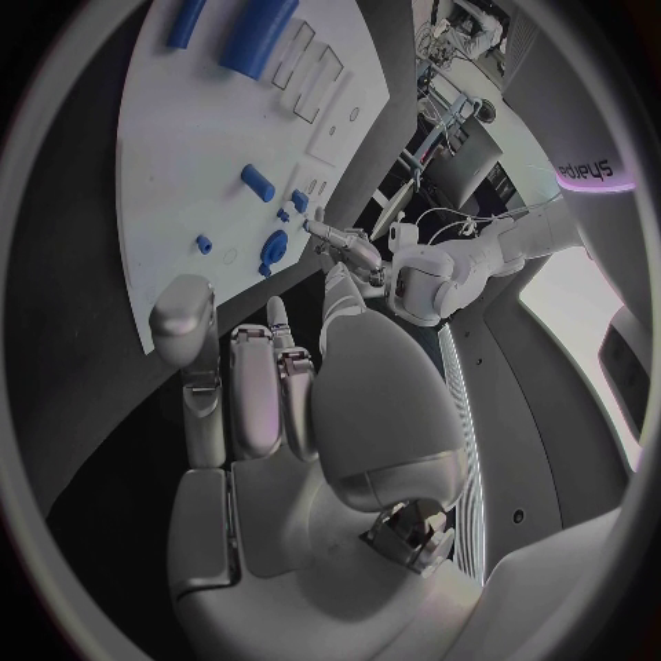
Q1. How much distance lies between pixel <481, 322> and pixel <266, 230>, point to point, in m?
A1. 2.75m

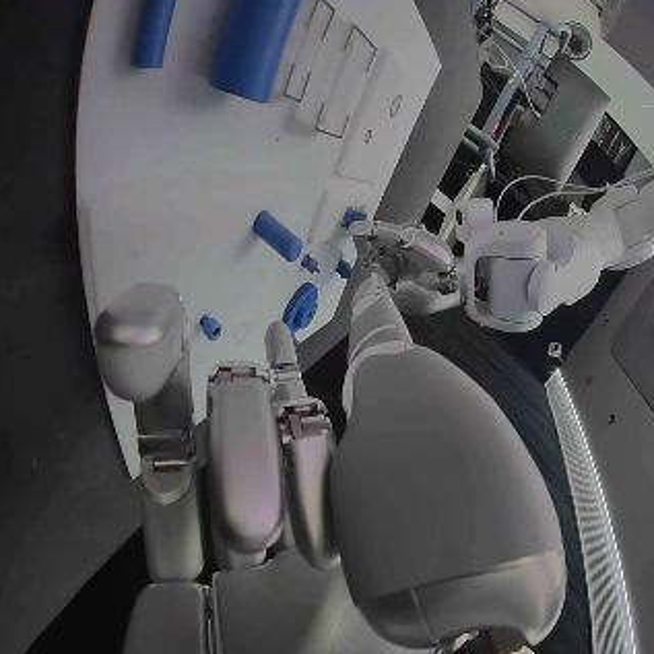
Q2. How much distance lies between pixel <116, 271> and pixel <556, 419>, point to point, in m?
A2. 3.12m

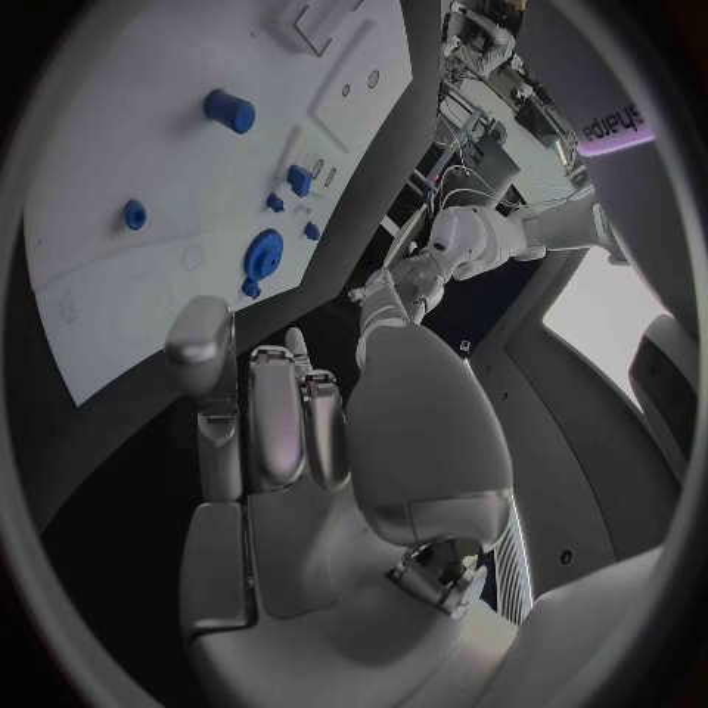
Q3. How much distance lies between pixel <345, 176> and pixel <286, 210>, point to point, in m?
A3. 0.12m

